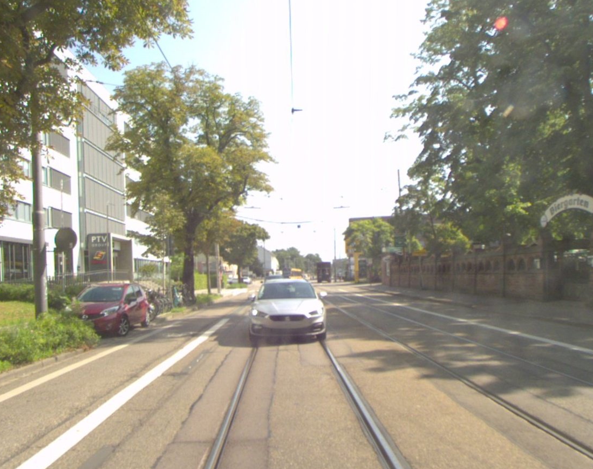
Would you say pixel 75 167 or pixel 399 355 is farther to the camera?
pixel 75 167

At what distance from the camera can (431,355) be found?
9.26 meters

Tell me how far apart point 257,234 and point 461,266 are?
126ft

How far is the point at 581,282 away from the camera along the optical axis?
18.6m

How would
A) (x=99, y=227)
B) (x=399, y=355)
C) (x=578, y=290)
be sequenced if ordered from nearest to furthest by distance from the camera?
(x=399, y=355) < (x=578, y=290) < (x=99, y=227)

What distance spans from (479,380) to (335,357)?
305 centimetres

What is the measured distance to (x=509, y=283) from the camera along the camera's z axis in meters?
23.0

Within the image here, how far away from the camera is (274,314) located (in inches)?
438

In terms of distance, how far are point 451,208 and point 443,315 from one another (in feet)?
64.7

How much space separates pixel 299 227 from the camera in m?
46.5

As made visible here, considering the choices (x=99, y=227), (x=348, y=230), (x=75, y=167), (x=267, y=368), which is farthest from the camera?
(x=348, y=230)

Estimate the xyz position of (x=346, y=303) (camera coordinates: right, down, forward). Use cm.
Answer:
(261, 375, 2630)

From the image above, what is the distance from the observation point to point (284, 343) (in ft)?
37.5

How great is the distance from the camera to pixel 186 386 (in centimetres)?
723

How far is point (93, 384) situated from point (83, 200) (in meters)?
38.5

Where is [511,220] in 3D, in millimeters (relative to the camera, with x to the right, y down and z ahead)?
(15131, -897, 35662)

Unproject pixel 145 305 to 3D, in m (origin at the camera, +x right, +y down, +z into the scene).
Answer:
(-5.05, 2.38, 15.94)

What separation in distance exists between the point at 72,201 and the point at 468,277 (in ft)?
104

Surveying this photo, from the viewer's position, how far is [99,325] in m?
12.9

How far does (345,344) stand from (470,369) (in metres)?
3.44

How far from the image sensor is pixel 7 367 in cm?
849

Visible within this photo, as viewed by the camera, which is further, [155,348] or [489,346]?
[155,348]

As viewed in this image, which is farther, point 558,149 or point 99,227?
point 99,227
